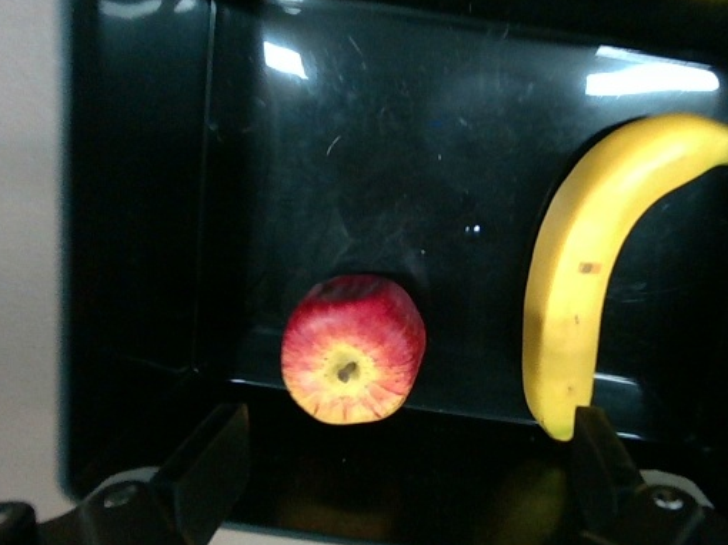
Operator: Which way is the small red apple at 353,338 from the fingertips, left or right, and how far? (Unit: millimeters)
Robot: left 31 mm
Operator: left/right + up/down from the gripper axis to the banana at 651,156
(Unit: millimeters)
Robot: right 105 mm, then up 87 mm
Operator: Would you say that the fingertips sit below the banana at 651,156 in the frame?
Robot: yes
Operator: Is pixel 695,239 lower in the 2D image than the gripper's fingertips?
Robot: no
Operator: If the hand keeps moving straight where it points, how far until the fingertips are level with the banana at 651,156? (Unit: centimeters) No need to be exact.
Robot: 10 cm
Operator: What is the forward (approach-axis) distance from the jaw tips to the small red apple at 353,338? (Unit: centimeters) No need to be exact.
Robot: 8 cm
